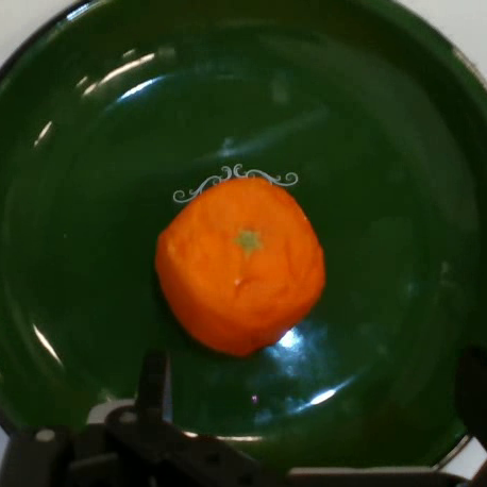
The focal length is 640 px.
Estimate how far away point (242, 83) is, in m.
0.288
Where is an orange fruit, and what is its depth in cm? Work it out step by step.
Position in the image: (239, 255)
Opposite edges: (180, 321), (301, 209)
Apparent size = √((301 - 180)² + (321 - 209)²) = 165 px
Actual size ≈ 6.1 cm
Depth = focal length × actual size / apparent size = 640 × 6.1 / 165 = 23.7 cm
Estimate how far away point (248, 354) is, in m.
0.250
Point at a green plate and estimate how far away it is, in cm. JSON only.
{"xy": [131, 101], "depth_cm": 28.5}
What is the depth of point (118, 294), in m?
0.264
